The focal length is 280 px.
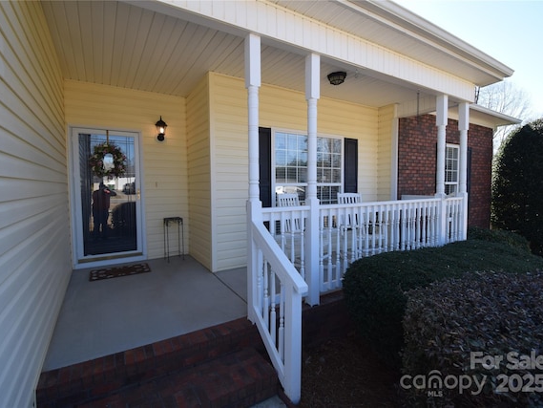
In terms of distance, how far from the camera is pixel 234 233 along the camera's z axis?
13.5ft

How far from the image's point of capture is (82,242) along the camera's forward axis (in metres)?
4.09

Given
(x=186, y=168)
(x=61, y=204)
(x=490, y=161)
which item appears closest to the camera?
(x=61, y=204)

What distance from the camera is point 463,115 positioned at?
4.75 m

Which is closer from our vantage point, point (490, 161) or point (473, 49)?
point (473, 49)

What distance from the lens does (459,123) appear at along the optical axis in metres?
4.76

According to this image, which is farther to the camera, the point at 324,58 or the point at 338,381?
the point at 324,58

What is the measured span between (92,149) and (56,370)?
332 cm

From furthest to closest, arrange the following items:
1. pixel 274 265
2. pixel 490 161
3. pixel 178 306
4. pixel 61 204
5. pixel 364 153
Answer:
pixel 490 161
pixel 364 153
pixel 61 204
pixel 178 306
pixel 274 265

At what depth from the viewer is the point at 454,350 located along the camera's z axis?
1.25 m

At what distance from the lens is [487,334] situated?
1.27 m

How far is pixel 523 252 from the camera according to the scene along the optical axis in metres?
4.02

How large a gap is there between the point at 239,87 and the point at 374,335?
3.60m

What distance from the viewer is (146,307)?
2.72 m

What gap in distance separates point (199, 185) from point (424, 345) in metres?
3.50

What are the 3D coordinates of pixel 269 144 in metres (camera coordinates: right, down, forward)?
(-0.04, -0.98, 4.60)

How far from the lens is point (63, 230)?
10.9ft

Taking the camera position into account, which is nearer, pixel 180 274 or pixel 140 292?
pixel 140 292

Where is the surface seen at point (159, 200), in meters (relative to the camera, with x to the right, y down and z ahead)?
(-1.85, -0.06, 4.50)

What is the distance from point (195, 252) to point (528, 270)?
421 cm

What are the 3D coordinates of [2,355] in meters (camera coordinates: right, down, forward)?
(-1.22, 0.69, 1.21)

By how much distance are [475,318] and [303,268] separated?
64.6 inches

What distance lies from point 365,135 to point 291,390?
5142 millimetres
